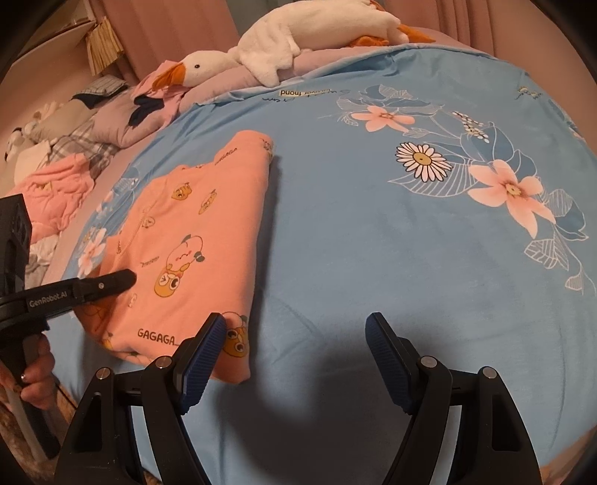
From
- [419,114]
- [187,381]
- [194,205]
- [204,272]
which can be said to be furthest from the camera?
[419,114]

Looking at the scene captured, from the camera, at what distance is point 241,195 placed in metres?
0.168

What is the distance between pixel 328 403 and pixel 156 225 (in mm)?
207

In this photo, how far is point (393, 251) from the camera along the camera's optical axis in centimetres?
15.4

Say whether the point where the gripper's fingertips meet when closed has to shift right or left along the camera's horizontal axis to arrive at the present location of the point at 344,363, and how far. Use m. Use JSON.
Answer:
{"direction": "right", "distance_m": 0.025}

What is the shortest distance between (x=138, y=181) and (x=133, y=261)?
0.291 metres

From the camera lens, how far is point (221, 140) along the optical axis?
0.341 meters

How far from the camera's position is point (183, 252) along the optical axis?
0.151 m

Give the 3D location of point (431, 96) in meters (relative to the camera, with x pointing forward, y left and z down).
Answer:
(0.291, -0.245, -0.293)

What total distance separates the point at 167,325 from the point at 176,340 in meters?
0.014

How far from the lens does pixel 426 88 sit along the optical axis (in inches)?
12.40

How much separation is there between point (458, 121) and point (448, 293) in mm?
275

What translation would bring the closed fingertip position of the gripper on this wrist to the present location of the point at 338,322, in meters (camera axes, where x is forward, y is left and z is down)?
(0.005, -0.024, 0.004)

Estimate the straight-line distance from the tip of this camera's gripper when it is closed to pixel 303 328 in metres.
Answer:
0.012

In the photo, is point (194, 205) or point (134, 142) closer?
point (194, 205)

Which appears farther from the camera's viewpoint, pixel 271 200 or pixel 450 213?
pixel 271 200

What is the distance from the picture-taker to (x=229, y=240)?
14.6 cm

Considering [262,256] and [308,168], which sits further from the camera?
[308,168]

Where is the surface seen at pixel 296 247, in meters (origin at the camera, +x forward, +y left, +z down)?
(0.176, 0.001, -0.007)

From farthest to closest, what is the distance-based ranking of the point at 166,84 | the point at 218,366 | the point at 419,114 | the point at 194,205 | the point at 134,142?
the point at 134,142 → the point at 166,84 → the point at 419,114 → the point at 194,205 → the point at 218,366

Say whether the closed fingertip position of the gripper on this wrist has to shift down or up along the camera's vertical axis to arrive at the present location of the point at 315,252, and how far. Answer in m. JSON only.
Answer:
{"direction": "up", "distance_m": 0.040}

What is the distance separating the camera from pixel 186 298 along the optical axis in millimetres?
129

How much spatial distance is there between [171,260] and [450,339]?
0.195m

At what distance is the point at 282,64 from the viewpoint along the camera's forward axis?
42.0 centimetres

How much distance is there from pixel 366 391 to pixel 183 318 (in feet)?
0.372

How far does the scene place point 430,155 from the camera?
0.202m

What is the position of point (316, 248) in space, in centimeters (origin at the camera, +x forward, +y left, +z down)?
(17.1, -1.4, -0.6)
